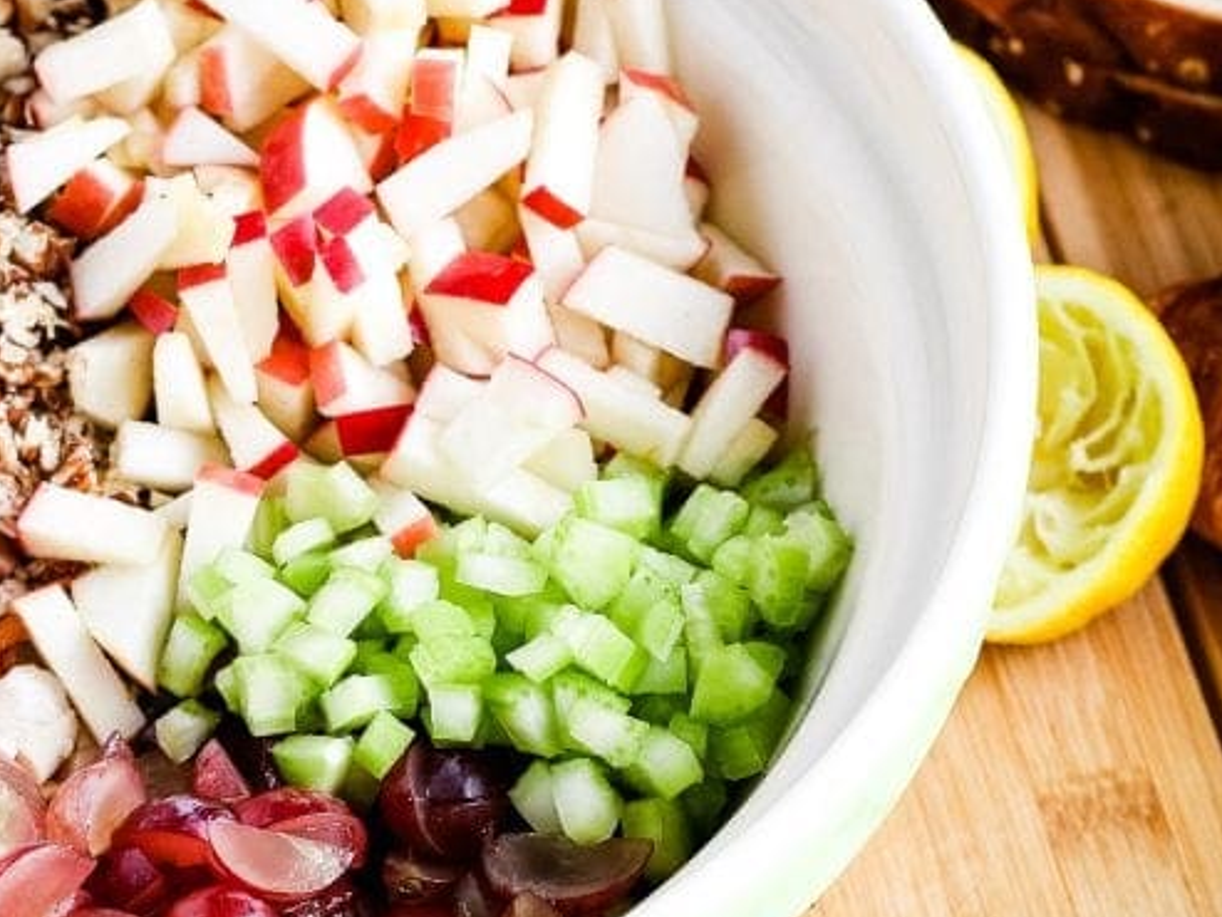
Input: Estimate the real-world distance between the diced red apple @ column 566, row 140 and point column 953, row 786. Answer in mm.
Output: About 117 millimetres.
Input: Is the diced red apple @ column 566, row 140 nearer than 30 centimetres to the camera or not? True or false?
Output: false
